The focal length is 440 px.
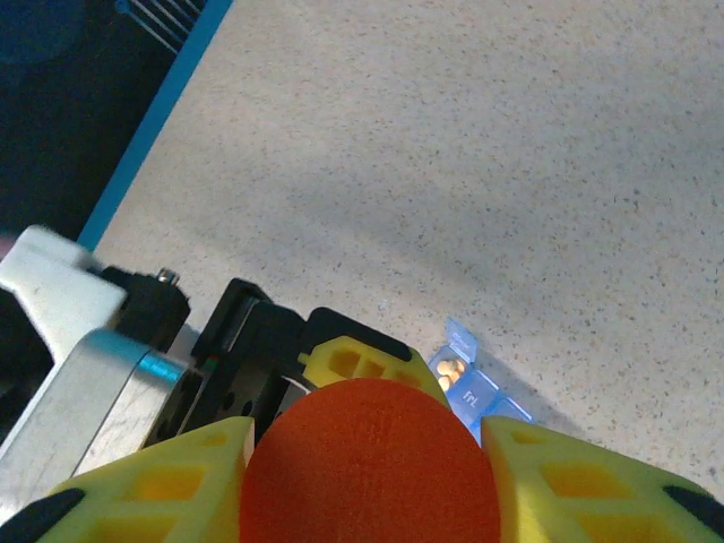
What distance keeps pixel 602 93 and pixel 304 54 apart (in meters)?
0.347

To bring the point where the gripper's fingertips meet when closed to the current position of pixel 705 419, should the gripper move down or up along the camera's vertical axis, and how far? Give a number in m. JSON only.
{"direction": "down", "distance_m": 0.055}

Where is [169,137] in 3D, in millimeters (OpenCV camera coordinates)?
(-278, -198, 629)

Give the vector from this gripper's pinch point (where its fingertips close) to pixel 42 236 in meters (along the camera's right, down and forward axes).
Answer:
(-0.081, -0.044, 0.016)

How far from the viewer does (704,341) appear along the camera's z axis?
28.6 centimetres

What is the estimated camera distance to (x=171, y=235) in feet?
1.856

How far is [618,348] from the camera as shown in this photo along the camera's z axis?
0.307 meters

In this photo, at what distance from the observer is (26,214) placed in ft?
2.033

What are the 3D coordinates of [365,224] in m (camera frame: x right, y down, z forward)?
(0.002, -0.050, 0.433)

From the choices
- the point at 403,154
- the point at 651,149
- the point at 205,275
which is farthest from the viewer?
the point at 205,275

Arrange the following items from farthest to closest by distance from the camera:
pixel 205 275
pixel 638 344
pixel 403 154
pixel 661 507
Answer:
1. pixel 205 275
2. pixel 403 154
3. pixel 638 344
4. pixel 661 507

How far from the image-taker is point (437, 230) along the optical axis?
15.60 inches

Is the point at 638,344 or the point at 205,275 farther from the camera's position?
the point at 205,275

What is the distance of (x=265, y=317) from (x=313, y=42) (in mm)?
487

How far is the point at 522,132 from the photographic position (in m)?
0.384

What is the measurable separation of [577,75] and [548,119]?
4.5 centimetres

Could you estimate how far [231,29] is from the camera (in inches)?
24.84

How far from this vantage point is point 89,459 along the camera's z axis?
0.286ft

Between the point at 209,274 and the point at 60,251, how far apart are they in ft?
1.372

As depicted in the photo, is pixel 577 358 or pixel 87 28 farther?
pixel 87 28

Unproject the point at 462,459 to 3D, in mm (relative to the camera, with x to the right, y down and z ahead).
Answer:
(17, 33, 78)

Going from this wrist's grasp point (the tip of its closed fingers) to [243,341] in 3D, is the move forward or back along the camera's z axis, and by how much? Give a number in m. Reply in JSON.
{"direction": "forward", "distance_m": 0.065}

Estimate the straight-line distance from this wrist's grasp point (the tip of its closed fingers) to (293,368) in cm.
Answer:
6.6

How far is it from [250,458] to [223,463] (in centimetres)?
1.1

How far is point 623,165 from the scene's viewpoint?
338 millimetres

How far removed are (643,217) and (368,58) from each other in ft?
1.083

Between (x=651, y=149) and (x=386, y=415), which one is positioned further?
(x=651, y=149)
